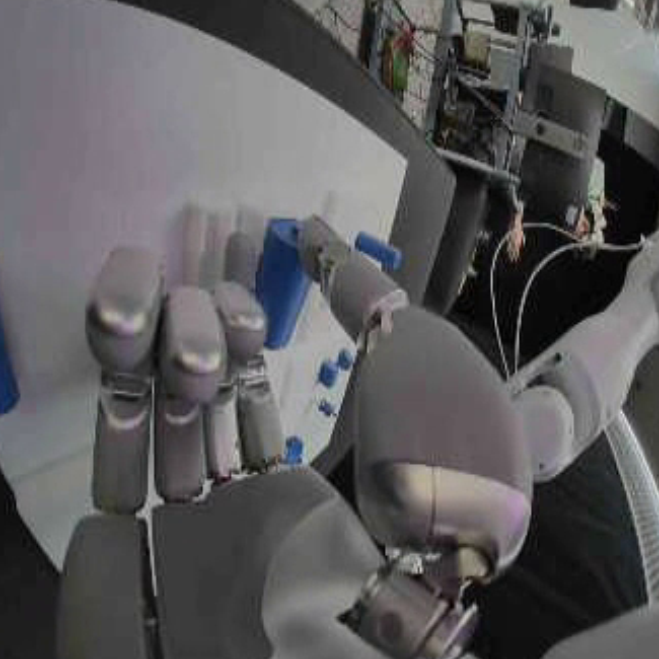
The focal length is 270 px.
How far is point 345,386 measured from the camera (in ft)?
1.39

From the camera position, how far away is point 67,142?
0.06 m

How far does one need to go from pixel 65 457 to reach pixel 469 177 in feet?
5.03

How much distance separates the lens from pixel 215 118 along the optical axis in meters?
0.10

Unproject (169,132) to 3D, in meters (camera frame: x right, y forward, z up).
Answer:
(-0.065, 0.087, 0.066)

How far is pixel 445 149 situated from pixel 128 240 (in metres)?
1.41

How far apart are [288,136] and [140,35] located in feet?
0.30

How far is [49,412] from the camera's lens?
0.08 metres

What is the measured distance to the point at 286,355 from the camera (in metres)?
0.23

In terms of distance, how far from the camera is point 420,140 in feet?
1.02

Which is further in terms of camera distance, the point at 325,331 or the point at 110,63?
the point at 325,331

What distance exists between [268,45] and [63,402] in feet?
0.57

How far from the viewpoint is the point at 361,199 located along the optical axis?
238 mm

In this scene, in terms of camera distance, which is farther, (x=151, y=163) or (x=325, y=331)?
(x=325, y=331)

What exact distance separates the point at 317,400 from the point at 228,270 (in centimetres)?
22.1

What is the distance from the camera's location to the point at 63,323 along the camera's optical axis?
7.7cm

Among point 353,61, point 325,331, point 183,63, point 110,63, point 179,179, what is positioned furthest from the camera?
point 325,331

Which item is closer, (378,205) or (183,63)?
(183,63)

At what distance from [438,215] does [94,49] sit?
59.8 cm

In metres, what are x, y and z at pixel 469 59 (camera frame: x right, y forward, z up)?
(0.702, 0.953, 0.986)

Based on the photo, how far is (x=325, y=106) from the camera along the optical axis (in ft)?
0.51

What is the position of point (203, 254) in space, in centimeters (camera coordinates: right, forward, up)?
(-6.4, 12.6, 3.1)

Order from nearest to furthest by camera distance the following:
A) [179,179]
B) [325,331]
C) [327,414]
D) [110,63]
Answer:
[110,63], [179,179], [325,331], [327,414]
